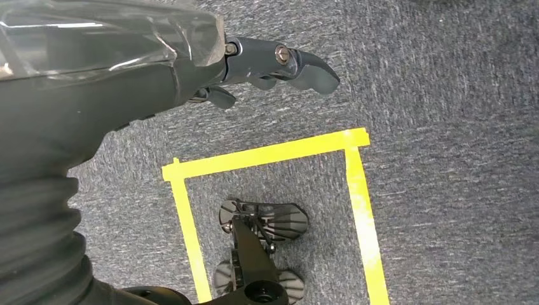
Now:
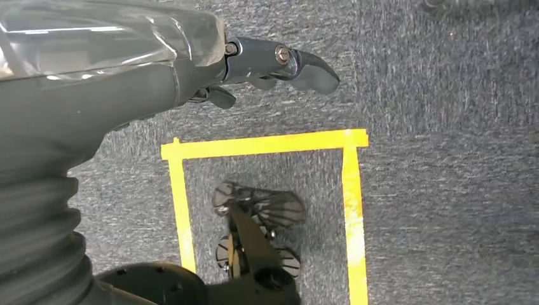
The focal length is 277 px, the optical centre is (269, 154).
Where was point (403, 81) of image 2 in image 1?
[398, 74]
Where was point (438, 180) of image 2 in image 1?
[447, 172]
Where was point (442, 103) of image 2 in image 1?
[440, 92]
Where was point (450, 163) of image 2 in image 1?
[458, 152]
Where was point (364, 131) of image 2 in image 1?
[364, 129]
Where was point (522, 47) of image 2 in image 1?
[516, 25]
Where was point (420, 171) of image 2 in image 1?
[427, 164]
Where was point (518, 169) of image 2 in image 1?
[531, 150]
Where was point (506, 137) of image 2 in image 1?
[513, 119]
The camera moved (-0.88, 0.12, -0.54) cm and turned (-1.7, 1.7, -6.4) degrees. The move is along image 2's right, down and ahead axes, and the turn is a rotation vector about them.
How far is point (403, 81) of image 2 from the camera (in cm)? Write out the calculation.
Same point in image 1: (398, 74)
Lens distortion: small
With the camera's turn undone = (398, 74) rotated by (1.7, -1.7, 6.4) degrees = (398, 81)
Parallax in x = 398 - 403 = -5 px, too small to triangulate
Estimated depth ≈ 27.4 cm
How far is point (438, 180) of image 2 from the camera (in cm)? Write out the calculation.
Same point in image 1: (447, 172)
Lens distortion: small
With the camera's turn undone = (447, 172) rotated by (1.7, -1.7, 6.4) degrees = (433, 182)
Parallax in x = 433 - 438 = -5 px, too small to triangulate
Estimated depth ≈ 28.3 cm
